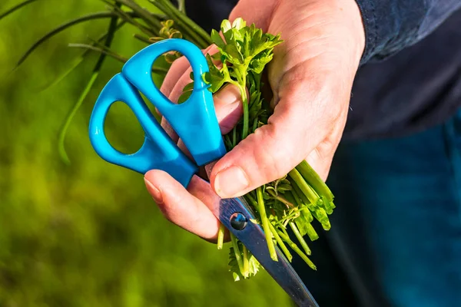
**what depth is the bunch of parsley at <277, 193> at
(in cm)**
Maybe 39.0 cm.

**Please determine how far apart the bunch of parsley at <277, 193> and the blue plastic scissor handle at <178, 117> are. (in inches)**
It's about 2.8 in.

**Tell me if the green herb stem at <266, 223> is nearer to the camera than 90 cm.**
yes

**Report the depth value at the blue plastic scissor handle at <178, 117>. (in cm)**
36.6 cm, roughly.

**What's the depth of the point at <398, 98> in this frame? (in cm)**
The point at <398, 98> sits about 50.2 cm away.

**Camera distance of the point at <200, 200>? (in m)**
I'd estimate 0.388 m.

